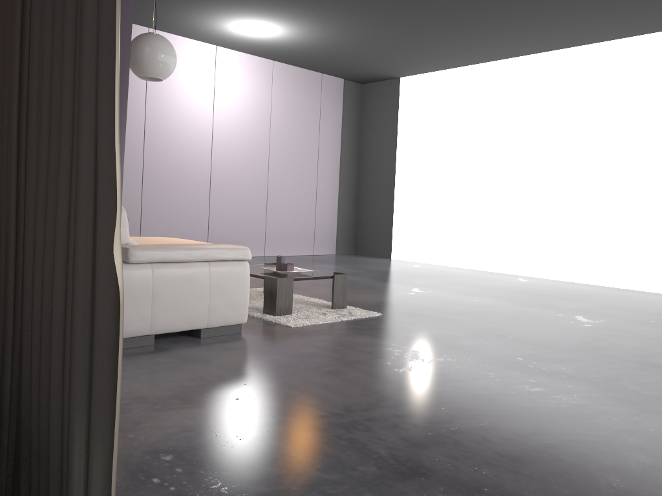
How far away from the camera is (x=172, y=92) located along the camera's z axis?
300 inches

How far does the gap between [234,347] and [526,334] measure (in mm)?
1992

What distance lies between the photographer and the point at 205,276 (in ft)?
10.8

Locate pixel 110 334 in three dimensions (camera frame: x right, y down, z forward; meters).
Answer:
(-0.37, 0.19, 0.96)

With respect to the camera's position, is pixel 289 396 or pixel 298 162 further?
pixel 298 162

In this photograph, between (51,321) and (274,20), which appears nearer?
(51,321)

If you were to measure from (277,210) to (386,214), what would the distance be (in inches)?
74.5

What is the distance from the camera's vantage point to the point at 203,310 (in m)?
3.28

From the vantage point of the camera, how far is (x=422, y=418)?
2200 mm

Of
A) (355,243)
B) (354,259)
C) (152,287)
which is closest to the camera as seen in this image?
(152,287)

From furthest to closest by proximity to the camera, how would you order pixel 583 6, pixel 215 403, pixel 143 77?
1. pixel 583 6
2. pixel 143 77
3. pixel 215 403

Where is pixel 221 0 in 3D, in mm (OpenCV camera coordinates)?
(-1194, -2393, 6240)

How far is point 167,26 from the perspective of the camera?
7.26 meters

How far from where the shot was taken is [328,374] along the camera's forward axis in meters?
2.71

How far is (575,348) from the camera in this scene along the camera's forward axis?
3.52 m

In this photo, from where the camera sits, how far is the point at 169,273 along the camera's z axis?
3131 mm

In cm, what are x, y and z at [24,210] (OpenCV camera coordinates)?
(-74, -2, 138)

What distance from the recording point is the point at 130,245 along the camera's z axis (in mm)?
3082

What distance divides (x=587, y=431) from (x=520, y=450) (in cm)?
37

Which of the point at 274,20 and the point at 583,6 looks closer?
the point at 583,6

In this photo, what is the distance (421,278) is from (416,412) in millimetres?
4657

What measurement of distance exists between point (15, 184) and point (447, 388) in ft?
6.41

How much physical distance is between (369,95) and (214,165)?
10.7 feet
